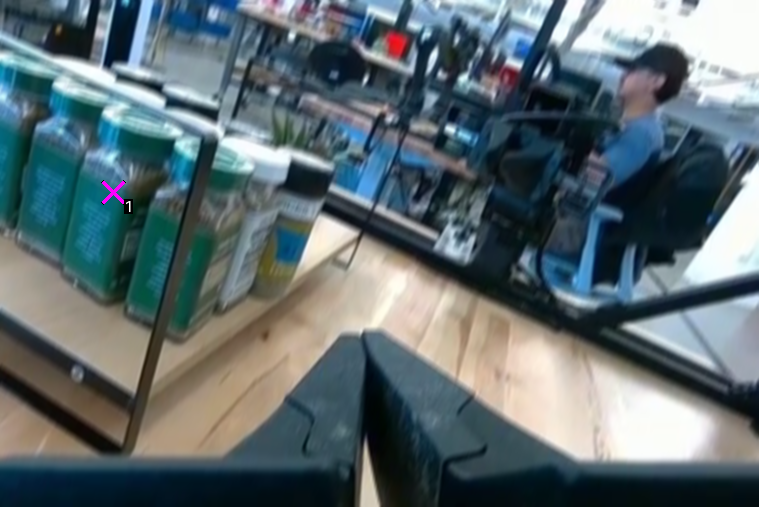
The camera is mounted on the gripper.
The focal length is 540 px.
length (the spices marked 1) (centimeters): 11.0
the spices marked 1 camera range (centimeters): 29.0
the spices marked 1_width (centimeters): 4.2
